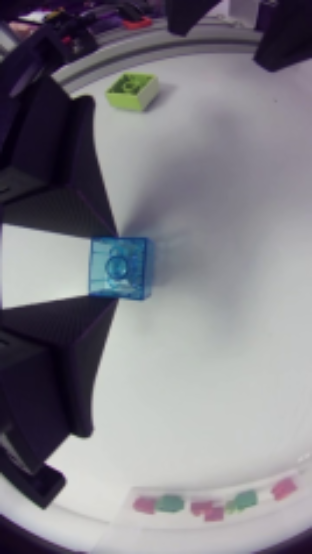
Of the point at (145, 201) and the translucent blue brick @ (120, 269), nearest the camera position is the translucent blue brick @ (120, 269).
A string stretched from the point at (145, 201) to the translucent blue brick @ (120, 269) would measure 5.1 centimetres.
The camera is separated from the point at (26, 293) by 13.5 centimetres.
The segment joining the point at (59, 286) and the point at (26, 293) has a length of 4.0 centimetres.
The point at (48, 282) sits 13.2 centimetres from the camera.
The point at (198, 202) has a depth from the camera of 11.9 centimetres.
